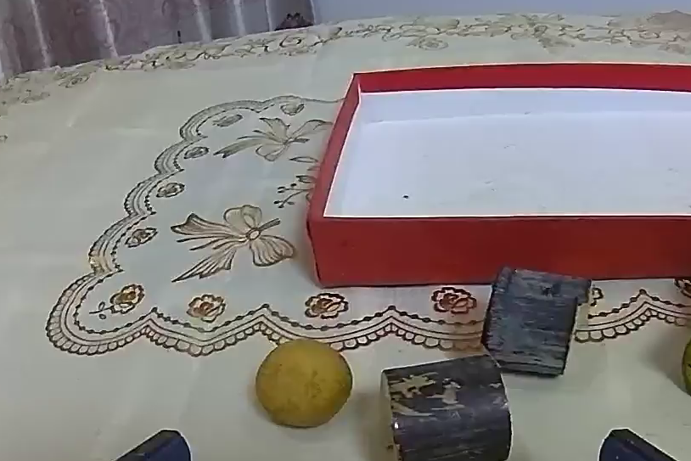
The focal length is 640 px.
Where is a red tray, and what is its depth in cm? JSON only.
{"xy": [465, 172], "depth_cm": 34.7}
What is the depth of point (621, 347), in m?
0.23
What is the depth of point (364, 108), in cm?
40.8
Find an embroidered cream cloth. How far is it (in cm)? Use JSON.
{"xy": [73, 268], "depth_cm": 30.3}
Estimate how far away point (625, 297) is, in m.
0.26
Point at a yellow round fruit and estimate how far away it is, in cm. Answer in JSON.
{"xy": [305, 379], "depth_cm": 20.1}
